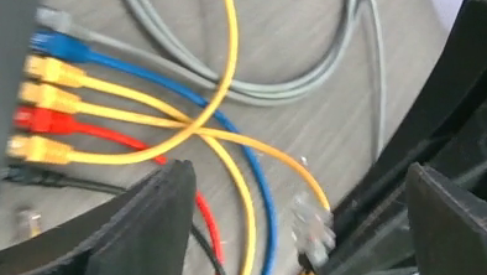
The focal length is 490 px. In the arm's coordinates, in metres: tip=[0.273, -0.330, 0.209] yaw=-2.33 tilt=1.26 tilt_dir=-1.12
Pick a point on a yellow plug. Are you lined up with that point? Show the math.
Yellow plug: at (50, 69)
Spot straight below the gripper: (53, 191)
Gap right in the picture: about -0.015 m
Gap up in the picture: about 0.064 m
Picture right, in the arm's axes = (cos(yaw), sin(yaw)) = (cos(-2.33), sin(-2.33)) = (-0.688, -0.725)
Picture up, in the arm's axes = (-sin(yaw), cos(yaw)) = (0.725, -0.688)
Move = gap right * picture right + gap up * picture up = -0.015 * (-0.688, -0.725) + 0.064 * (0.725, -0.688) = (0.057, -0.033) m
Goal = tip + move = (0.273, -0.330) + (0.057, -0.033) = (0.330, -0.363) m
Length of the move = sqrt(0.057^2 + (-0.033)^2) = 0.066 m
Lined up (within 0.02 m)? 0.066 >= 0.02, so no
